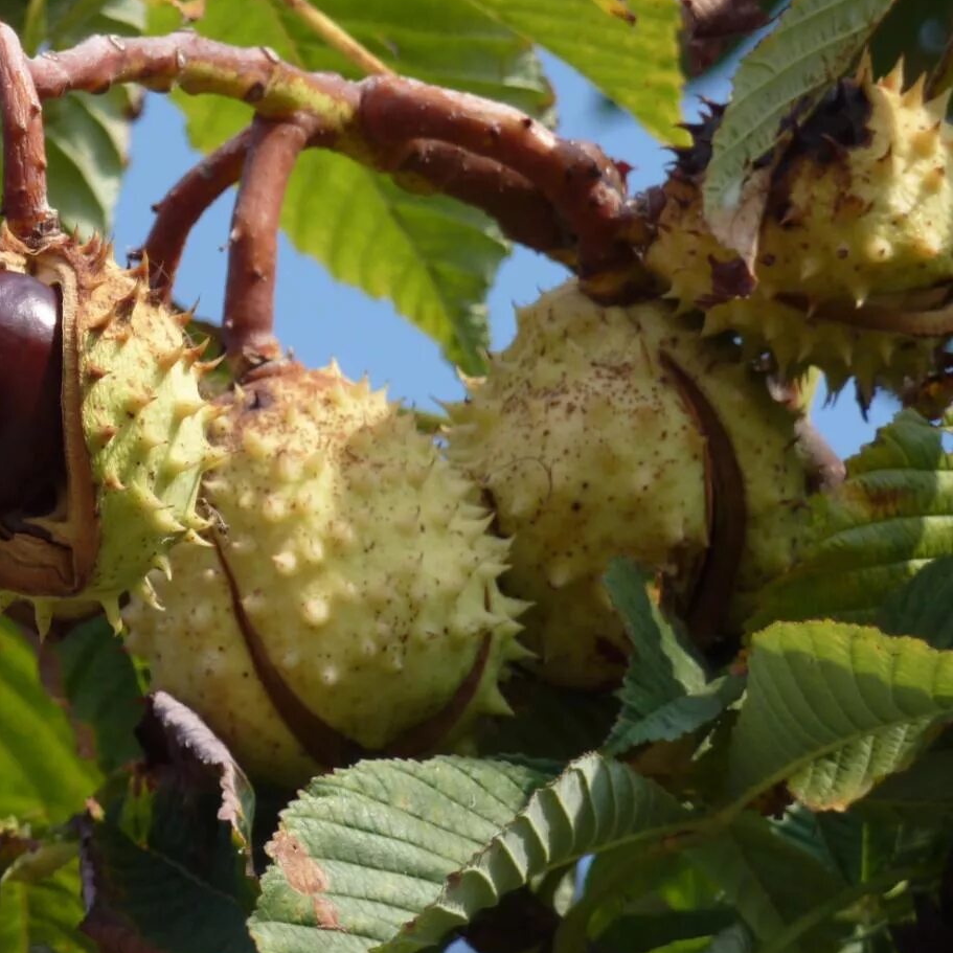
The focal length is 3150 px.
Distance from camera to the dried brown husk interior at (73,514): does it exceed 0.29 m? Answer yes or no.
yes
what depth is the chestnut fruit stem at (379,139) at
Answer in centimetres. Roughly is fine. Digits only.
46
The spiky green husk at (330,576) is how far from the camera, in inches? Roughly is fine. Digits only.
17
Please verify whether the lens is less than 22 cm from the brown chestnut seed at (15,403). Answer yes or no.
no
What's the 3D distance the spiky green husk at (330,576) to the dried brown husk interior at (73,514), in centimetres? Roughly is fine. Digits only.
5
